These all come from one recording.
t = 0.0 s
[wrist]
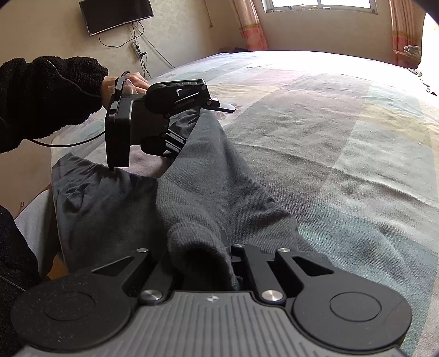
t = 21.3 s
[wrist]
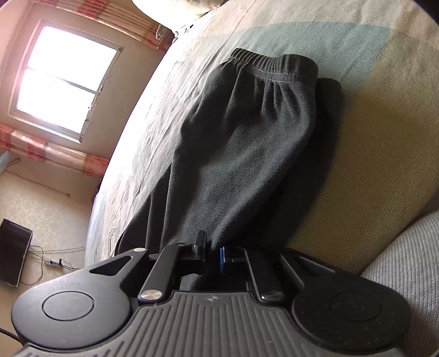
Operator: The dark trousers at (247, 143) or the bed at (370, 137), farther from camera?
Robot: The dark trousers.
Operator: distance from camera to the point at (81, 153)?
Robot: 2374mm.
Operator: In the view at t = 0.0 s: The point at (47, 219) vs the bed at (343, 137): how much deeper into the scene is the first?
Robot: 143mm.
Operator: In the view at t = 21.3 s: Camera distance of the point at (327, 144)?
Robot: 103mm.
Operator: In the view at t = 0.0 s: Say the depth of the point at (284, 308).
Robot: 52mm.
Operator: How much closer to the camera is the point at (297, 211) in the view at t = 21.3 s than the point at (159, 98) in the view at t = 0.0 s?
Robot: 137mm.
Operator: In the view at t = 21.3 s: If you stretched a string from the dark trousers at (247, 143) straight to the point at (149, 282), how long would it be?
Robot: 113mm.
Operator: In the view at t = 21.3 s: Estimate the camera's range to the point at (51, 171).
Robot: 2266mm.
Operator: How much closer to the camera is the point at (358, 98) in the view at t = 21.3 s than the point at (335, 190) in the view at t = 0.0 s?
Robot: 126mm.
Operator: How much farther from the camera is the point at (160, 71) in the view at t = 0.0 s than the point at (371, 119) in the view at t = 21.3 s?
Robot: 1894mm.
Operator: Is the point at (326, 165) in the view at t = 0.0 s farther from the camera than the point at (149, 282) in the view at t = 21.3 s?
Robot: Yes.
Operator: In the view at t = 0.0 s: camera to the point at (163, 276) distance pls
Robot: 70mm.
